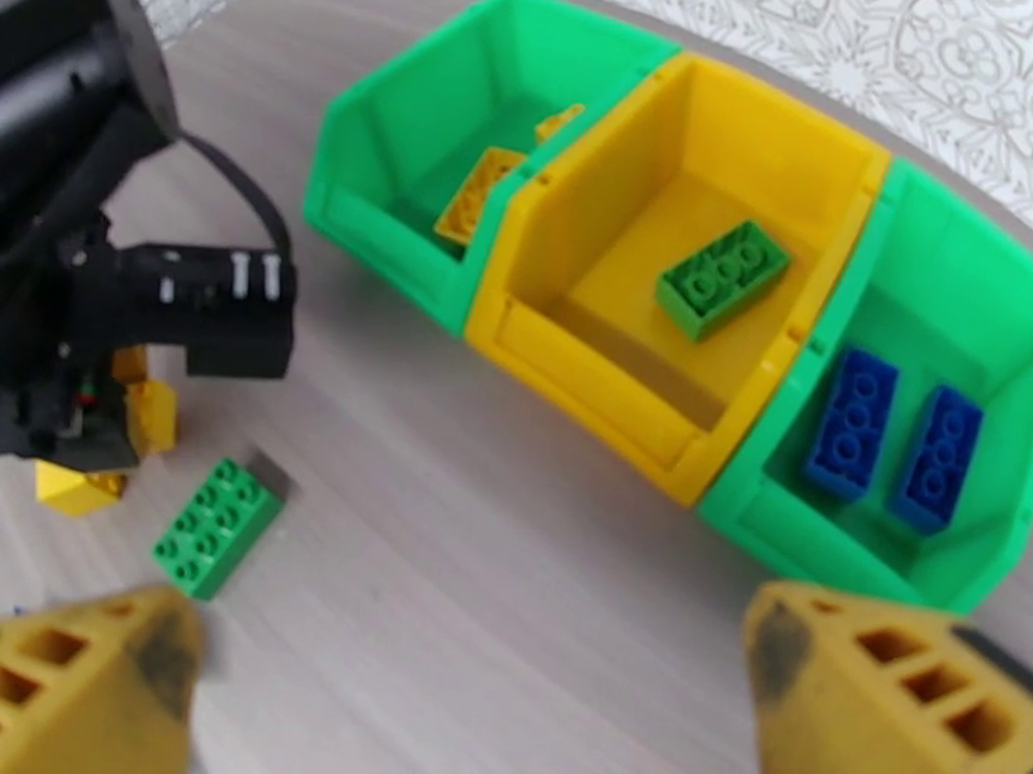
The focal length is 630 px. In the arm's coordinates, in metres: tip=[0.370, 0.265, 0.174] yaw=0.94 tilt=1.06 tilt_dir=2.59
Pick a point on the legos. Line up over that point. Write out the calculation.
Legos: at (722, 278)
Spot straight below the gripper: (546, 663)
Gap right in the picture ≈ 0.094 m
Gap up in the picture ≈ 0.163 m
Picture right, in the arm's axes = (cos(yaw), sin(yaw)) = (cos(0.94), sin(0.94)) = (0.590, 0.808)
Picture up, in the arm's axes = (-sin(yaw), cos(yaw)) = (-0.808, 0.590)
Move = gap right × picture right + gap up × picture up = 0.094 × (0.590, 0.808) + 0.163 × (-0.808, 0.590) = (-0.076, 0.172) m
Goal = tip + move = (0.370, 0.265) + (-0.076, 0.172) = (0.294, 0.437) m
Length of the move = √((-0.076)² + 0.172²) = 0.188 m
Lined up before the move (within 0.02 m)? 0.188 ≥ 0.02, so no
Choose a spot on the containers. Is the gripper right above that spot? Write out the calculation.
Containers: at (588, 379)
Spot straight below the gripper: (546, 663)
Gap right in the picture ≈ 0.023 m
Gap up in the picture ≈ 0.105 m
Picture right, in the arm's axes = (cos(yaw), sin(yaw)) = (cos(0.94), sin(0.94)) = (0.590, 0.808)
Picture up, in the arm's axes = (-sin(yaw), cos(yaw)) = (-0.808, 0.590)
Move = gap right × picture right + gap up × picture up = 0.023 × (0.590, 0.808) + 0.105 × (-0.808, 0.590) = (-0.071, 0.081) m
Goal = tip + move = (0.370, 0.265) + (-0.071, 0.081) = (0.299, 0.346) m
Length of the move = √((-0.071)² + 0.081²) = 0.108 m
Lined up (within 0.02 m)? 0.108 ≥ 0.02, so no
